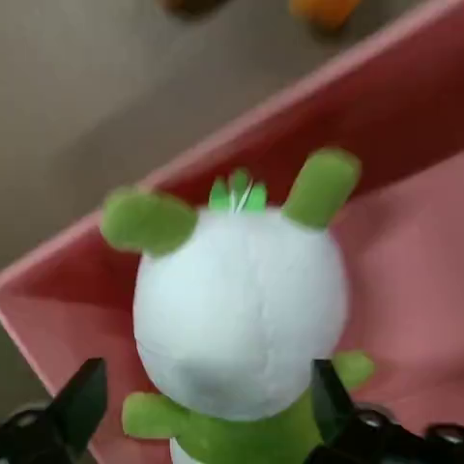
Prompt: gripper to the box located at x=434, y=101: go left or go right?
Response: Right!

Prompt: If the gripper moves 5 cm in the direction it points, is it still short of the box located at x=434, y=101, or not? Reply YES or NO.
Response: YES.

